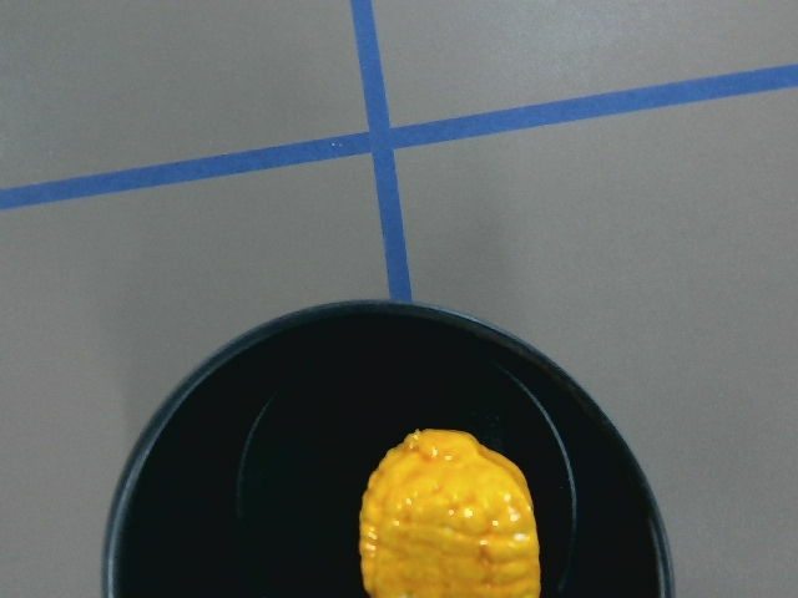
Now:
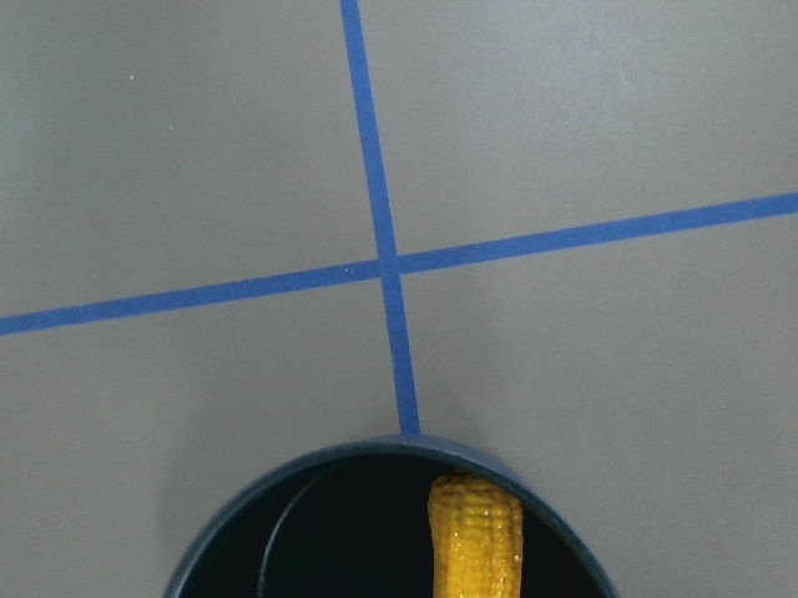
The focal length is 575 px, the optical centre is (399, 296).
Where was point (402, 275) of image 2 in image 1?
[395, 150]
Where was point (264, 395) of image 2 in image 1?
[242, 283]
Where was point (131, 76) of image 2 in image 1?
out of view
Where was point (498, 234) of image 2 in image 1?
[504, 104]
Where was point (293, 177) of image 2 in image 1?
[274, 39]
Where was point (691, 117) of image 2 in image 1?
out of view
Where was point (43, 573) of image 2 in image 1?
[0, 475]
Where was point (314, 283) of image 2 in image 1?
[297, 159]
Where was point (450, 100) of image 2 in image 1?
out of view
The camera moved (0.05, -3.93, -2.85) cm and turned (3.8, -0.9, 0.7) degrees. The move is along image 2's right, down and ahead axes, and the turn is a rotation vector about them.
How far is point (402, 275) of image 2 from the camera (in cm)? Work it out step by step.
Match in image 1: (395, 150)
Lens distortion: small
Without the rotation = (395, 150) rotated by (-3.8, 0.9, -0.7) degrees = (403, 190)
Shift in y = 190 - 275 = -85 px
Pixels from centre = 190 - 296 = -106 px
Depth = (focal length × move down - pixels from centre × move ahead) / shift = (575 × (-3.93) - (-106) × (-2.85)) / (-85) = (-2259.75 - 302.1) / (-85) = -2561.85 / (-85) = 30.1 cm
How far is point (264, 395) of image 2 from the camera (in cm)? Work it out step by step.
Match in image 1: (242, 283)
Lens distortion: small
Without the rotation = (242, 283) rotated by (-3.8, 0.9, -0.7) degrees = (252, 323)
Shift in y = 323 - 395 = -72 px
Pixels from centre = 323 - 296 = 27 px
Depth = (focal length × move down - pixels from centre × move ahead) / shift = (575 × (-3.93) - 27 × (-2.85)) / (-72) = (-2259.75 - (-76.95)) / (-72) = -2182.8 / (-72) = 30.3 cm
